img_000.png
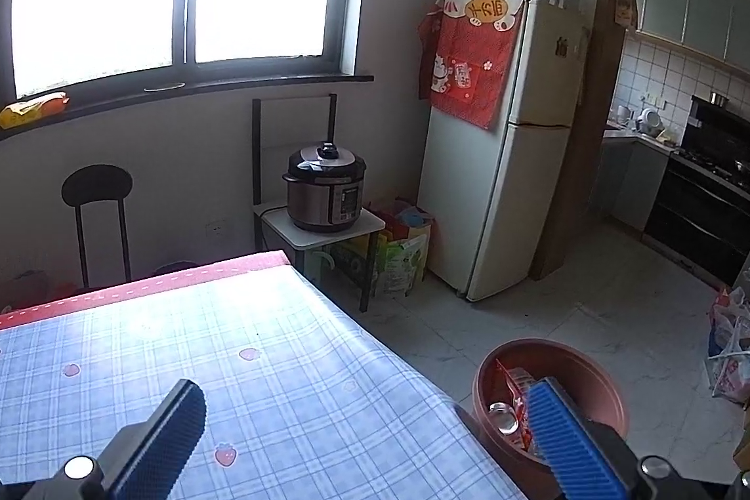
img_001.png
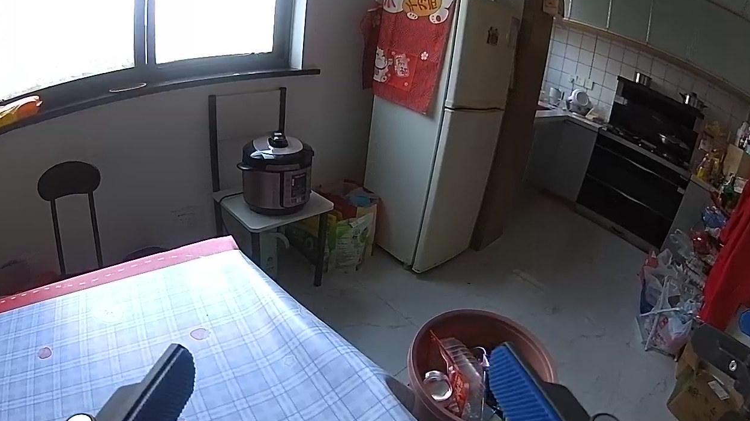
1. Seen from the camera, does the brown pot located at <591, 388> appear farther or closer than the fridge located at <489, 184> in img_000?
Closer
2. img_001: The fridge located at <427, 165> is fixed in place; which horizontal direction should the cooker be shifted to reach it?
Right
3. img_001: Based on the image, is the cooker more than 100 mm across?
Yes
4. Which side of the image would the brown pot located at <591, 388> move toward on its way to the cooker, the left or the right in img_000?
Left
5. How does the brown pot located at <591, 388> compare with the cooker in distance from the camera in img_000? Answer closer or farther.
Closer
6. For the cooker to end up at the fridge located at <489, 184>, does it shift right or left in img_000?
Right
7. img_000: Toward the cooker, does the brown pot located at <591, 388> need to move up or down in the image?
Up
